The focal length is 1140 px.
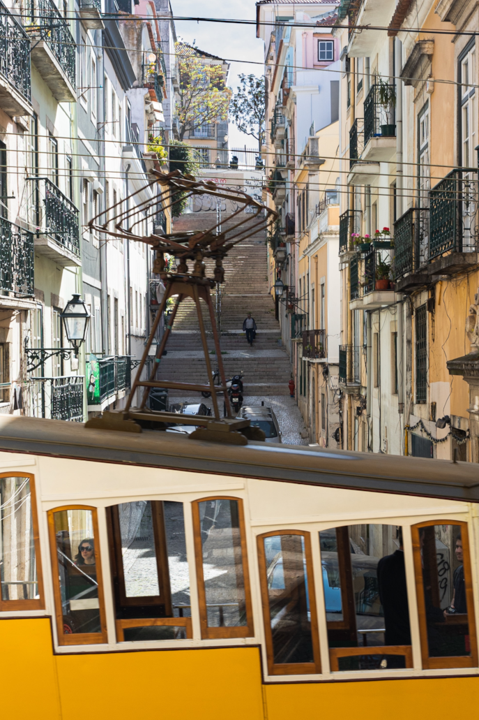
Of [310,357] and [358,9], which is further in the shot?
[310,357]

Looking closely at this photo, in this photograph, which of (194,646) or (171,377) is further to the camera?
(171,377)

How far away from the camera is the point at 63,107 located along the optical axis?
2456cm

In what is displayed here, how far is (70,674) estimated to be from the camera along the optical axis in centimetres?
748

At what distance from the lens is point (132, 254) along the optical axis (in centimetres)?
4020

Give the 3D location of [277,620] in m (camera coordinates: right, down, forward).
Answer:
(0.23, 1.62, 7.08)

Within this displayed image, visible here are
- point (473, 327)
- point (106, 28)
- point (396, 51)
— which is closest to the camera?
point (473, 327)

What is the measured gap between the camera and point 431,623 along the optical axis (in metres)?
6.93

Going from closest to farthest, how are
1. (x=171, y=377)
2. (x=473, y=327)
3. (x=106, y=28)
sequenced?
(x=473, y=327) → (x=106, y=28) → (x=171, y=377)

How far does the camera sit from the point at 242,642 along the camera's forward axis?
7.15m

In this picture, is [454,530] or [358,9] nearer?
[454,530]

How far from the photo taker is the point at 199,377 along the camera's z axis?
38.7 metres

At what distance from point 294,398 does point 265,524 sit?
34022mm

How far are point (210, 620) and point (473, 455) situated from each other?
25.8ft

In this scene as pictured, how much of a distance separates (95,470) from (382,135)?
1406 centimetres

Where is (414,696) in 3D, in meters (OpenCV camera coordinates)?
(1.07, 2.05, 6.93)

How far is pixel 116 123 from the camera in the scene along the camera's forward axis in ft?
115

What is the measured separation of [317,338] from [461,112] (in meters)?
19.3

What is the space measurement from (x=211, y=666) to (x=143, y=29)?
41654mm

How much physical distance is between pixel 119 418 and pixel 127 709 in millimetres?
1921

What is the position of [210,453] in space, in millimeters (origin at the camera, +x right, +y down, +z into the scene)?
(-188, 598, 7270)

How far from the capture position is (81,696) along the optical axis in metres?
7.48

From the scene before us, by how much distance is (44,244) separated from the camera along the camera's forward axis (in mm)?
19673
